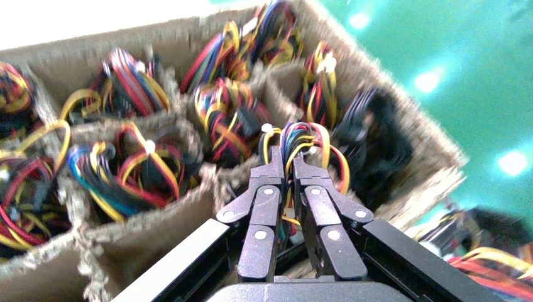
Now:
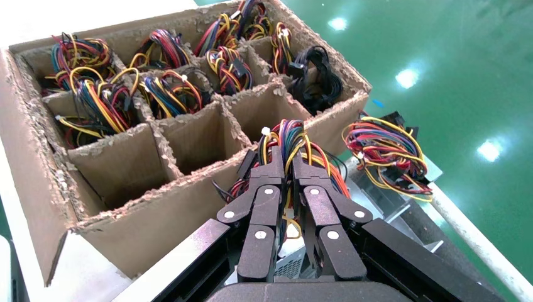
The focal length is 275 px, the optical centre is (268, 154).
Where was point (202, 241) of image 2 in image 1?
on the gripper
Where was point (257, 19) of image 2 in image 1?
[282, 34]
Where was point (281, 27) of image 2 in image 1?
[324, 53]
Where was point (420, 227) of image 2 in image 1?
out of view
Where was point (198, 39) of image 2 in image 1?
[190, 64]
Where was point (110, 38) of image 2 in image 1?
[40, 61]
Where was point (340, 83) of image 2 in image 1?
[412, 148]
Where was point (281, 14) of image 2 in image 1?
[318, 29]
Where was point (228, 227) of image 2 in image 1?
on the gripper
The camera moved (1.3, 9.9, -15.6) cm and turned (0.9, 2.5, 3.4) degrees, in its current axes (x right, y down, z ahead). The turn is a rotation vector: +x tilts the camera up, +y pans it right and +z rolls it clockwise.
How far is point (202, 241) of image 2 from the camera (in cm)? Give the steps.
Match in image 1: it moves with the camera, so can't triangulate
Depth ~ 8.8 cm
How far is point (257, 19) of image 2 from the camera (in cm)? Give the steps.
Match in image 1: (282, 34)
Lens distortion: small
Without the rotation = (282, 34) rotated by (-0.9, -2.5, -3.4) degrees = (263, 39)
Shift in y = 39 - 19 = 20 px
Pixels from centre = 39 - 154 = -115 px
Depth = (focal length * move down - pixels from centre * move ahead) / shift = (275 * 9.9 - (-115) * (-15.6)) / 20 = (2722.5 - 1794) / 20 = 928.5 / 20 = 46.4 cm
